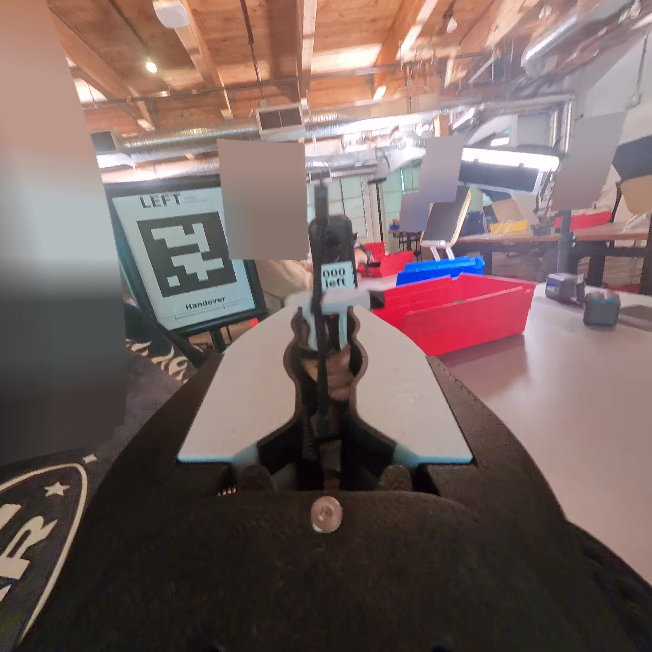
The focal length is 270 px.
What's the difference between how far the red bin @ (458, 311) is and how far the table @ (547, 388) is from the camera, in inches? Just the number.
4.0
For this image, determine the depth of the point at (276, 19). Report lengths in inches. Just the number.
123.5
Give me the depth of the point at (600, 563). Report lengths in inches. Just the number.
7.1
